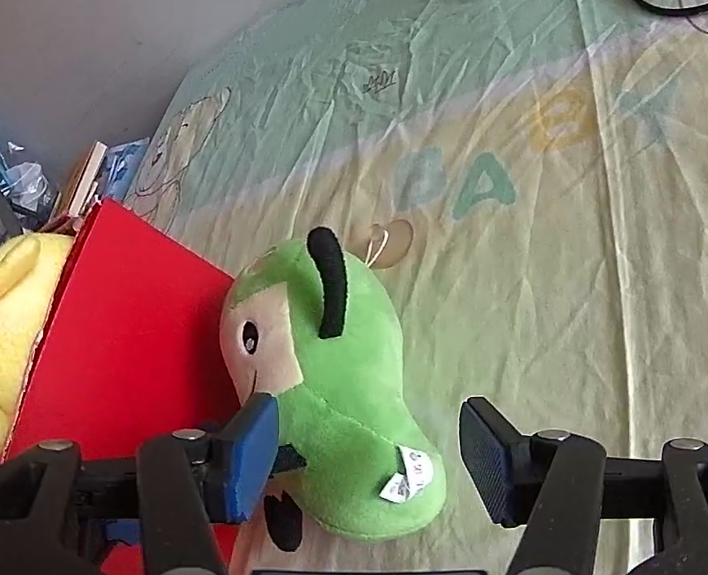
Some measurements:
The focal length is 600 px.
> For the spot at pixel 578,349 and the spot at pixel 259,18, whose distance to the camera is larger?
The spot at pixel 259,18
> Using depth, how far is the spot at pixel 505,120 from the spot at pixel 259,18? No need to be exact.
Approximately 0.46 m
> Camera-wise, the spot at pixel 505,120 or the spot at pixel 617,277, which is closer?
The spot at pixel 617,277
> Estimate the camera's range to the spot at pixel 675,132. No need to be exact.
Approximately 0.22 m
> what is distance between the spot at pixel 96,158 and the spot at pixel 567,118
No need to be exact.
Approximately 0.67 m
